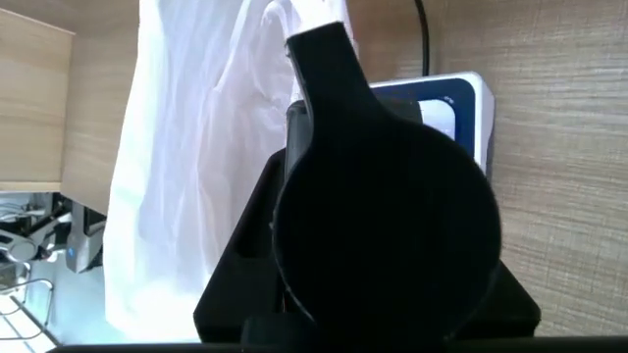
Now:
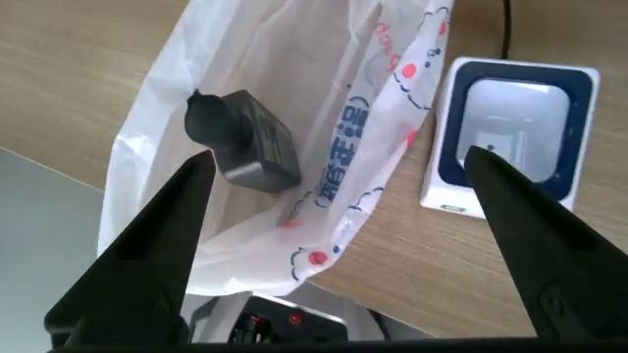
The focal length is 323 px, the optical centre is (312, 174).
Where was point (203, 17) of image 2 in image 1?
[127, 125]
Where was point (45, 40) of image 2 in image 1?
[106, 129]
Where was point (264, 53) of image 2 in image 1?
[227, 108]
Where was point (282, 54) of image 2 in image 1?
[243, 104]
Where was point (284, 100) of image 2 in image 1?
[253, 145]
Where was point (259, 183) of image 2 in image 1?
hidden
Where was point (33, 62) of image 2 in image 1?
[103, 148]
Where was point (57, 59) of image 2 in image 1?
[114, 142]
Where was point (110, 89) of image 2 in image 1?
hidden
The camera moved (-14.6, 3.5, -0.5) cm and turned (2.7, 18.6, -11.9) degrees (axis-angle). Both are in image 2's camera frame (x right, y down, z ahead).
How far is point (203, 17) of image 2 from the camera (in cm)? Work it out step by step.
In image 1: (127, 125)
Lens distortion: small
With the camera's turn undone = (127, 125) rotated by (-2.7, -18.6, 11.9) degrees = (-28, 68)
Disparity in x = -28 - 203 = -231 px
Pixels from centre = -28 - 312 = -340 px
Depth = (focal length * move right - pixels from centre * move ahead) / disparity = (323 * (-14.6) - (-340) * (-0.5)) / (-231) = (-4715.8 - 170) / (-231) = -4885.8 / (-231) = 21.2 cm
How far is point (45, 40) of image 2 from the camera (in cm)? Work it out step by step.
In image 1: (106, 129)
Lens distortion: small
With the camera's turn undone = (106, 129) rotated by (-2.7, -18.6, 11.9) degrees = (-65, 64)
Disparity in x = -65 - 45 = -110 px
Pixels from centre = -65 - 312 = -377 px
Depth = (focal length * move right - pixels from centre * move ahead) / disparity = (323 * (-14.6) - (-377) * (-0.5)) / (-110) = (-4715.8 - 188.5) / (-110) = -4904.3 / (-110) = 44.6 cm
